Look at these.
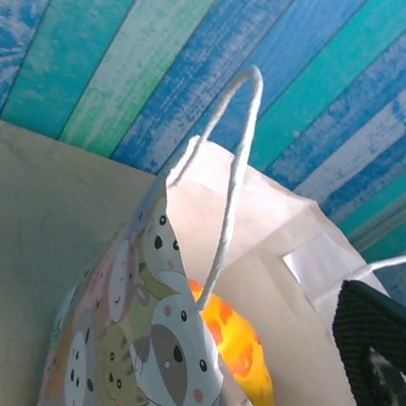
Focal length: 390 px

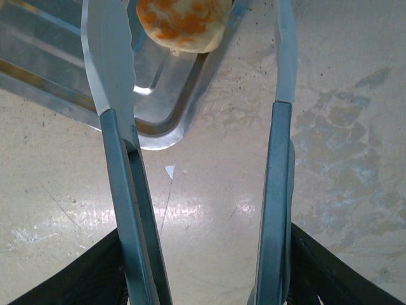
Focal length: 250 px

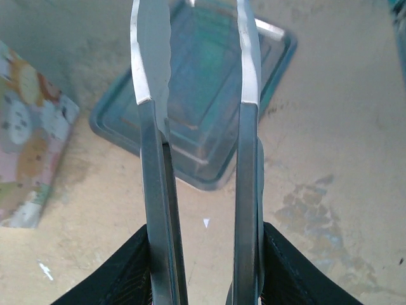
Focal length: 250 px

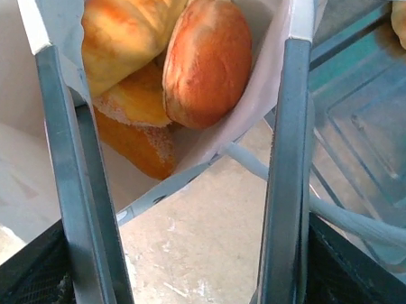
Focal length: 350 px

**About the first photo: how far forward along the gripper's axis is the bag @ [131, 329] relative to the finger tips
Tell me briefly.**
That'd be 7.3 cm.

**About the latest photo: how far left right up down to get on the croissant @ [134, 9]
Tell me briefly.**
Shift 4.0 cm left and 2.0 cm up.

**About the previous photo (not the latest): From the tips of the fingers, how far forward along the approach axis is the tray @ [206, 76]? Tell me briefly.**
39.5 cm in the pointing direction.

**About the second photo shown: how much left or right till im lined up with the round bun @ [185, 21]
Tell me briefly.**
Should be 1.4 cm left.

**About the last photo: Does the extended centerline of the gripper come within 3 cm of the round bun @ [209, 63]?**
yep

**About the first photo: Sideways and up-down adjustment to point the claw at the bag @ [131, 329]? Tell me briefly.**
1.2 cm left and 9.4 cm down in the tool frame.

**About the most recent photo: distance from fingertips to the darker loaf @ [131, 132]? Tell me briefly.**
Around 23.4 cm to the darker loaf @ [131, 132].

